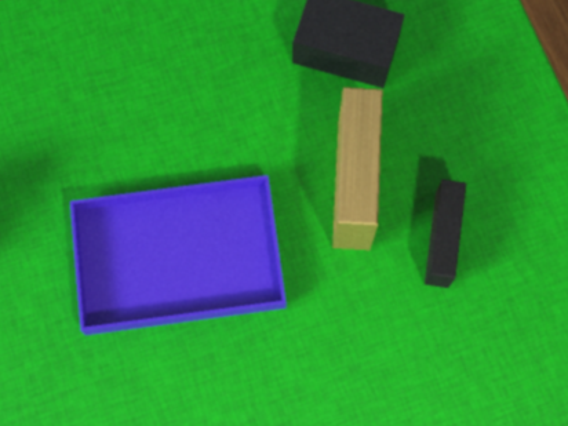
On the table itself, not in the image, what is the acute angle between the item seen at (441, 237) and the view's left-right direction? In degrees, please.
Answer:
Approximately 81°.
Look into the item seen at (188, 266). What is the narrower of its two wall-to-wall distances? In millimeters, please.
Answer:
Approximately 69 millimeters.
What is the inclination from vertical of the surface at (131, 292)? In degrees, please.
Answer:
Approximately 90°.
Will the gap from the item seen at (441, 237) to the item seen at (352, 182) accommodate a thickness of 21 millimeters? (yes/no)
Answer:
Yes.
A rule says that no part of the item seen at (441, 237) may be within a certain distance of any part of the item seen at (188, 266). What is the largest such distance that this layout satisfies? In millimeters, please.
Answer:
Approximately 76 millimeters.
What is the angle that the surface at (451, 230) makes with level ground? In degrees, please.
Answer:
Approximately 0°.
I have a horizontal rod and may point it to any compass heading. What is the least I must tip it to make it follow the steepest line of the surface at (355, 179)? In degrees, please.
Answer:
Approximately 0°.
